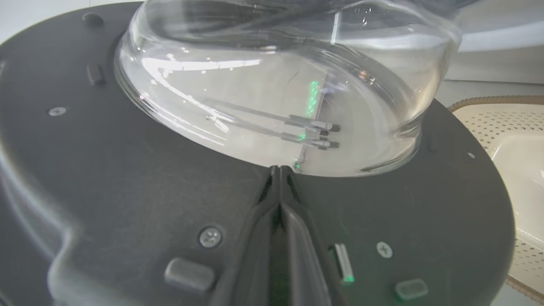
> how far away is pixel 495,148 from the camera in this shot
14.1 inches.
